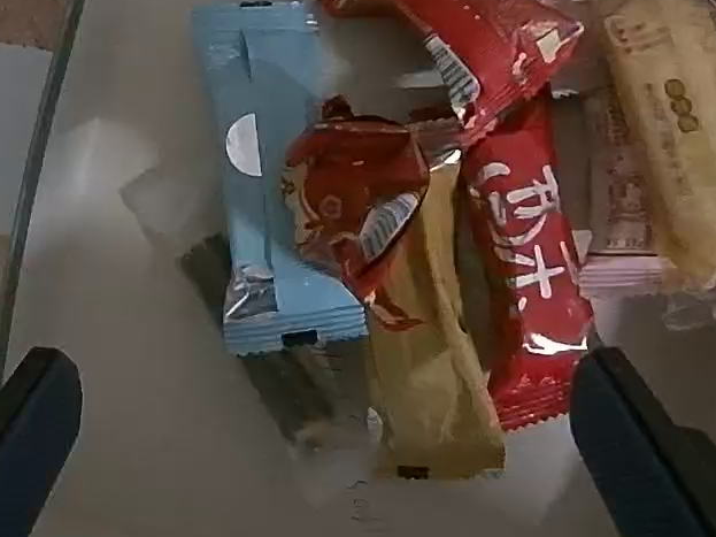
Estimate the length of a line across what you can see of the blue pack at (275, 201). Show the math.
Physical span ≈ 9.7 cm
Edge pixels: (246, 3), (296, 343)
Apparent span = √((296 - 246)² + (343 - 3)²) = 344 px
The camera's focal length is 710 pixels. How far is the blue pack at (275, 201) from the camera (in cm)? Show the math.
Distance from the camera = focal length × physical span / apparent span = 710 × 9.7 / 344 = 20.0 cm
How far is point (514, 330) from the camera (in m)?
0.181
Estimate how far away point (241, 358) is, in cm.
20.2
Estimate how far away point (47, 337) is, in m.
0.208
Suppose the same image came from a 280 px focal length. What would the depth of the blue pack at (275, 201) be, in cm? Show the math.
Distance from the camera = focal length × physical span / apparent span = 280 × 9.7 / 344 = 7.9 cm
